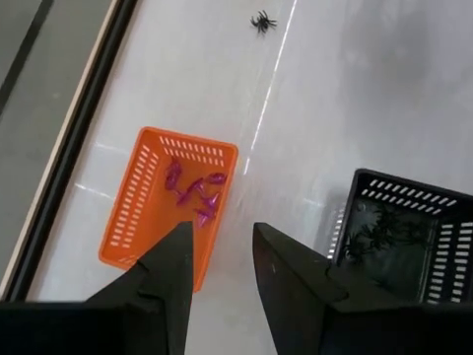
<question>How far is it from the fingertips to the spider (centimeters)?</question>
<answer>39.9</answer>
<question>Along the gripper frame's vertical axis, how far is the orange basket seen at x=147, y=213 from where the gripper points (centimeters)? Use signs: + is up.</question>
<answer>-11.4</answer>
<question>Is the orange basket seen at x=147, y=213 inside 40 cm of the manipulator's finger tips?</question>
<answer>Yes.</answer>
